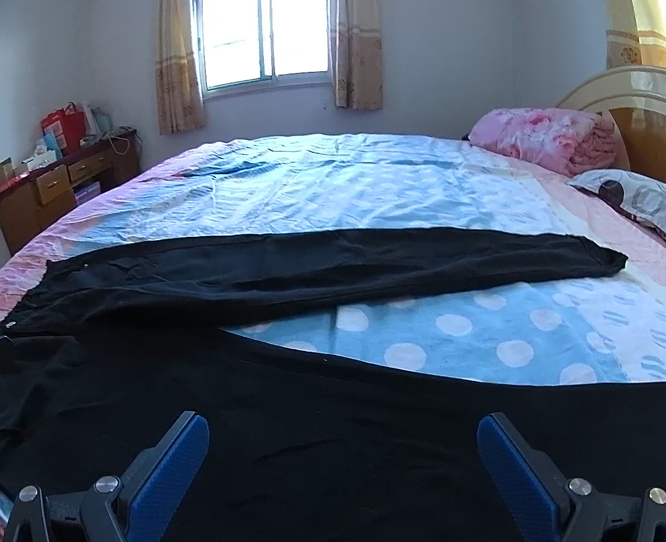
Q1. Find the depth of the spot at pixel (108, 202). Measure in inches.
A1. Close to 25.4 inches.

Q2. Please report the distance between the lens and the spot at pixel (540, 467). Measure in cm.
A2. Estimated at 6.3 centimeters.

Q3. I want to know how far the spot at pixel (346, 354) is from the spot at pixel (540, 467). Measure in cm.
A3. Straight line: 17.8 centimeters.

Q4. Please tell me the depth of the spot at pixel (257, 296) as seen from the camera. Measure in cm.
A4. Roughly 29.1 centimeters from the viewpoint.

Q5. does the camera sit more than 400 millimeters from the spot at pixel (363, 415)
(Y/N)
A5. N

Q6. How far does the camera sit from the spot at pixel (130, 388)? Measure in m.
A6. Looks like 0.208 meters.

